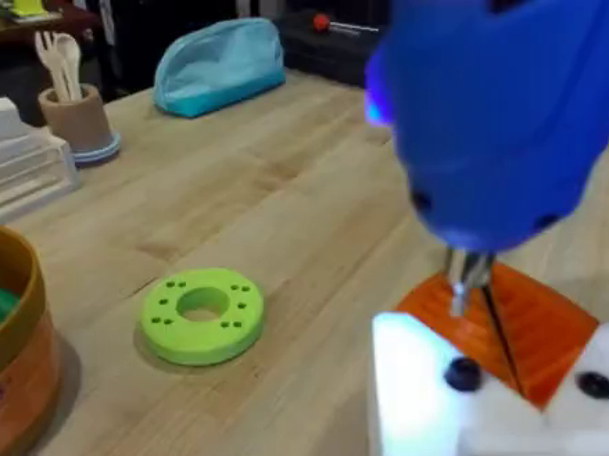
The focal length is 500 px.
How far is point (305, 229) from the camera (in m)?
0.492
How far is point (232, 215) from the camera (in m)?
0.501
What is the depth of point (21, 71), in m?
2.641
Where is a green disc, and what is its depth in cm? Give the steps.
Location: (193, 341)
Opposite edges: (140, 322), (262, 312)
Size in the image = sqrt((262 - 140)**2 + (322 - 312)**2) = 122 px
Physical size ~ 8.4 cm
Depth = focal length * physical size / size in the image = 500 * 8.4 / 122 = 34.4 cm
